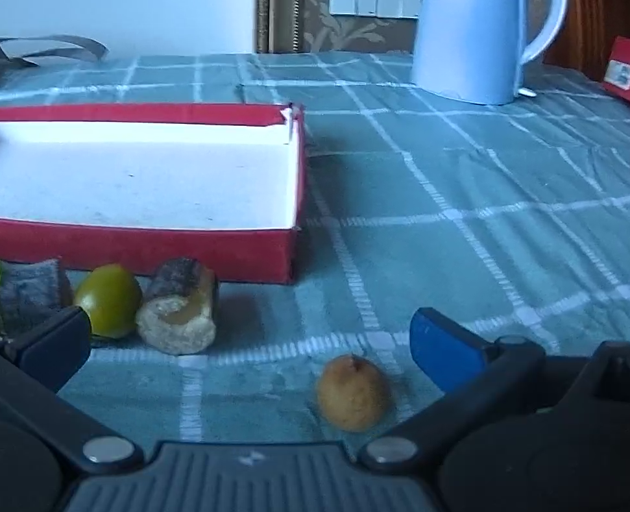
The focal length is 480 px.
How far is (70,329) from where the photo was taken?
106 millimetres

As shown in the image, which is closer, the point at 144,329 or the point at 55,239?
the point at 144,329

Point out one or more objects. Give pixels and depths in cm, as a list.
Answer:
- small brown round fruit (353, 400): 17.7 cm

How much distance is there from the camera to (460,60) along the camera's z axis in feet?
1.80

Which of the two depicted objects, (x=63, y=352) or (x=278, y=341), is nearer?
(x=63, y=352)

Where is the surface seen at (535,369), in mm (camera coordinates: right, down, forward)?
(43, 23, 86)

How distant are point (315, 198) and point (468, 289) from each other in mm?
129

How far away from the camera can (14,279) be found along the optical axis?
19.4cm

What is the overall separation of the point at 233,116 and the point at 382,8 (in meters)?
0.53

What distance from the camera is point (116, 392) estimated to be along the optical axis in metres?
0.19

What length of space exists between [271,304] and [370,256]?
74mm

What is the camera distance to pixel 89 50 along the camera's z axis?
613mm

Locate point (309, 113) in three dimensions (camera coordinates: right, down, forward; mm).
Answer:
(-4, -147, 486)

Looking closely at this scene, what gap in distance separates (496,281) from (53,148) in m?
0.36

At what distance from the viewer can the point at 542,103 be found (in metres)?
0.60

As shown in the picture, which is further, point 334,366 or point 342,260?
point 342,260

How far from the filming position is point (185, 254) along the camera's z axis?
0.24 m

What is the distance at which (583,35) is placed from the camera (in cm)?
80.3
